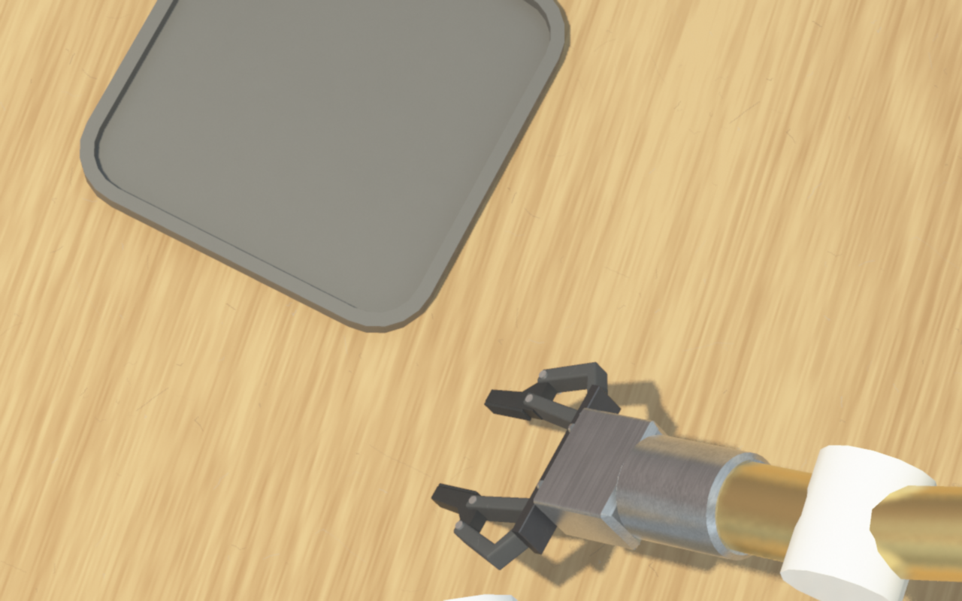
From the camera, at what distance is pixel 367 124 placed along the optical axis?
7.015 feet

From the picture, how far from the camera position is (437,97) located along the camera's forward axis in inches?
84.38

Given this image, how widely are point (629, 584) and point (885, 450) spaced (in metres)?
0.158

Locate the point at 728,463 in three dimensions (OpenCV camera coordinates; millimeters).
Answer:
(119, 78, 1861)

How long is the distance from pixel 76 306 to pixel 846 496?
50.6 centimetres

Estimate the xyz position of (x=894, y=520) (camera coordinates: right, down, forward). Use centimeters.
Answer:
(19.0, 10.1, 178.6)

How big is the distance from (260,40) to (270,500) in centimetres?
26.1

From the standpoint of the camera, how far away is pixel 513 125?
2.128 m

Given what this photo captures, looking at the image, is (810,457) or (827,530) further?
(810,457)

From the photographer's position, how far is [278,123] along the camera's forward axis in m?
2.137

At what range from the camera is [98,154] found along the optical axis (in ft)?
6.989

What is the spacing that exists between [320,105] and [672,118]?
0.637 feet

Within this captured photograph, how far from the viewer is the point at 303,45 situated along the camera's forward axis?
7.054ft

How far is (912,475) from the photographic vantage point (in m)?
1.804

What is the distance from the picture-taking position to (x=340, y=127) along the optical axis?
7.013 ft

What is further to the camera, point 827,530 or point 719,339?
point 719,339

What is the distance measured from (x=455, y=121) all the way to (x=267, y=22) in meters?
0.118

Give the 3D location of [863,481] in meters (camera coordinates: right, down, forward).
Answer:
(0.177, 0.084, 1.798)

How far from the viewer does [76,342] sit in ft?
6.903

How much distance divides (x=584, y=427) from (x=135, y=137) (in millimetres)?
344

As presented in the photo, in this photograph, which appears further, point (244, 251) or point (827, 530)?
point (244, 251)
